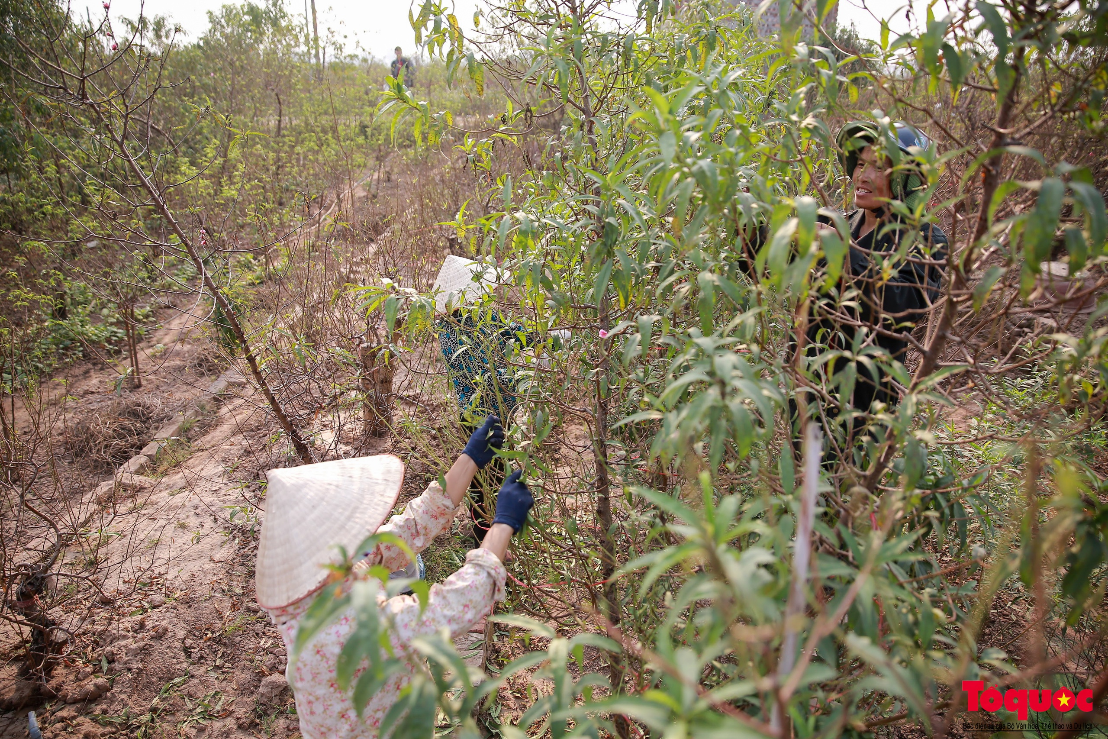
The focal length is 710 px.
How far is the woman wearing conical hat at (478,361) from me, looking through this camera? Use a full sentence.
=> The distance from the camera to the woman wearing conical hat at (478,361) comes out to 3.39 m.
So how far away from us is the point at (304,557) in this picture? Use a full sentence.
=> The camera is separated from the point at (304,557) by 2.17 m.
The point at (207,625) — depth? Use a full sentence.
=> In camera coordinates, the point at (207,625) has a depth of 3.60 m.
